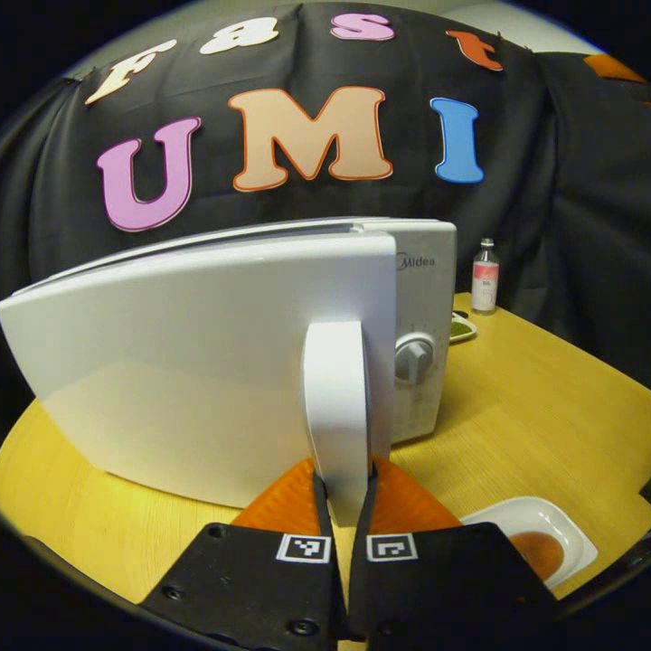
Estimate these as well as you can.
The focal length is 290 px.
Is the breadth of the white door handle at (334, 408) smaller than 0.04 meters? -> yes
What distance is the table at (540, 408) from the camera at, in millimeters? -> 305 millimeters
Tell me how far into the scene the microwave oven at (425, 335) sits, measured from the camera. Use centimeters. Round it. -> 21 centimeters
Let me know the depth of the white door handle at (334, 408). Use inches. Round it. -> 4 inches
